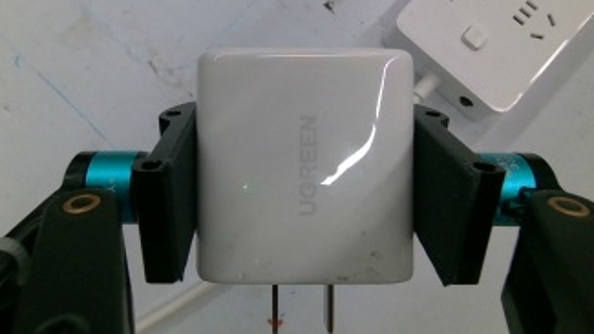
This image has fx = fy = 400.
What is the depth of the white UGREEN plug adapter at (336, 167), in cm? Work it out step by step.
Real span ~ 4.9 cm
Edge pixels: (200, 167), (412, 167)
Apparent span = 412 - 200 = 212 px
Depth = focal length * real span / apparent span = 400 * 4.9 / 212 = 9.2 cm
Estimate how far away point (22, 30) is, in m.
0.276
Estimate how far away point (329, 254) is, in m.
0.090
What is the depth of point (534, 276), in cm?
6.7
